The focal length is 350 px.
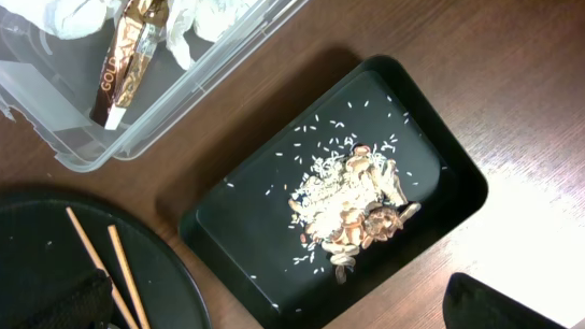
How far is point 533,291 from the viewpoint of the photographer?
1.361 ft

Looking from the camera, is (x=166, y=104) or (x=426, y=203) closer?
(x=166, y=104)

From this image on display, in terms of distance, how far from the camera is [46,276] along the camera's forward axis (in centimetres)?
38.2

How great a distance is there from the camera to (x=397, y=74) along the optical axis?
34.5 centimetres

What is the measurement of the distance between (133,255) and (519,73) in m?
0.462

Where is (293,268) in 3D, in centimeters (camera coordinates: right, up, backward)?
(0.0, -11.7, -39.5)

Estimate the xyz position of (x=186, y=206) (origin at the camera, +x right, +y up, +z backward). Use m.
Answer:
(-0.118, -0.047, -0.382)

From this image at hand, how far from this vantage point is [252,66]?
362mm

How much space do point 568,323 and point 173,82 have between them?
524 mm

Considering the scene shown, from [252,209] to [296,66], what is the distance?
0.160 metres

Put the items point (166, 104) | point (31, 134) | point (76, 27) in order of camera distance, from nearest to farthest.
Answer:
1. point (166, 104)
2. point (76, 27)
3. point (31, 134)

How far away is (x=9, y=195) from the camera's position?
14.45 inches

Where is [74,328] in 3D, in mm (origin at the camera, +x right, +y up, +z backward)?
(-49, -37, -77)

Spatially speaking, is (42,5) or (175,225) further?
(175,225)

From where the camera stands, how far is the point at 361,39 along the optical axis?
36.4cm

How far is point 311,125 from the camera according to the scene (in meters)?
0.371

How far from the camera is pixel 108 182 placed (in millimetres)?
373

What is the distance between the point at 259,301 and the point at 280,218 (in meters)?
0.097

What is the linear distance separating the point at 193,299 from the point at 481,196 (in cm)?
32.8

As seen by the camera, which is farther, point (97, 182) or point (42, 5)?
point (97, 182)

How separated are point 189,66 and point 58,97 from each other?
0.425 ft

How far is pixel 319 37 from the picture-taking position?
0.361 m

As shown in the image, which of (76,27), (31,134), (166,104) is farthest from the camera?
(31,134)
